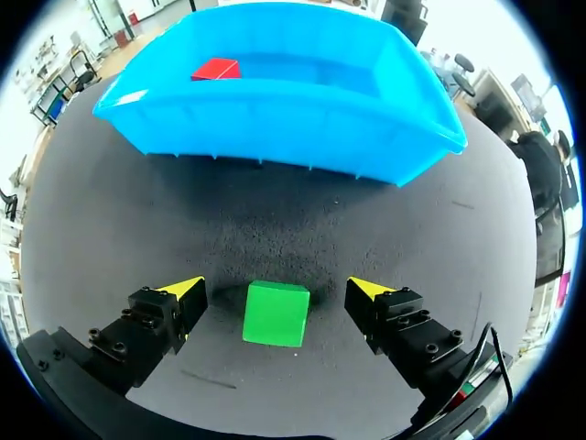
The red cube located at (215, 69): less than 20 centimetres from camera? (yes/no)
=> yes
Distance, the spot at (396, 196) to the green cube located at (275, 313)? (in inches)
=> ~4.6 inches
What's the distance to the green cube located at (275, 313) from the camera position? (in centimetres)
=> ~8.3 centimetres
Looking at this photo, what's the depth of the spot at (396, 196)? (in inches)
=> ~5.1 inches
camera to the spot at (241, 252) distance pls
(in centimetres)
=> ~11.8 centimetres
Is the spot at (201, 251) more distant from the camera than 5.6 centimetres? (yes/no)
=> yes
